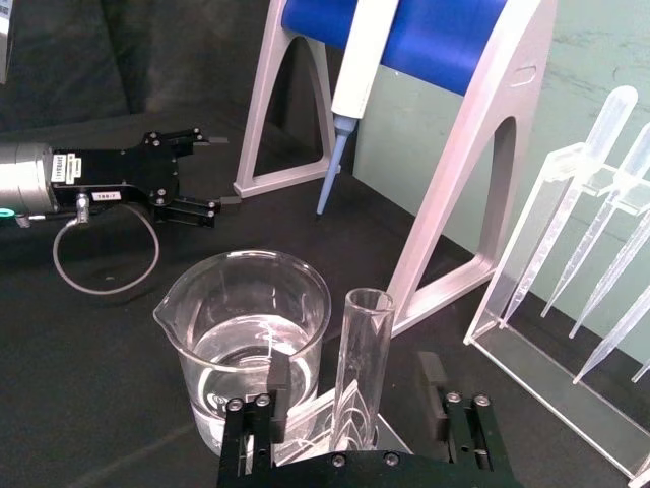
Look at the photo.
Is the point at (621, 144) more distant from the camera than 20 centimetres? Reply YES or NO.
YES
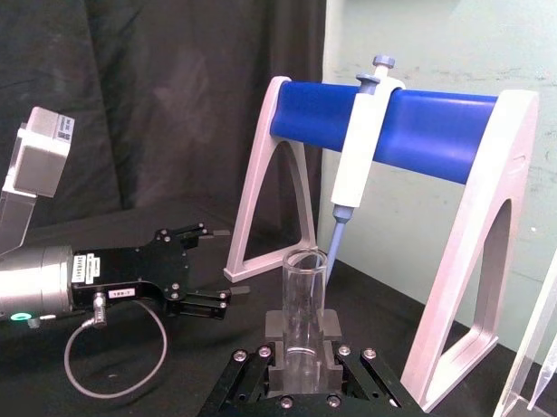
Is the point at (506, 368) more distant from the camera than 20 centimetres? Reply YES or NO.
YES
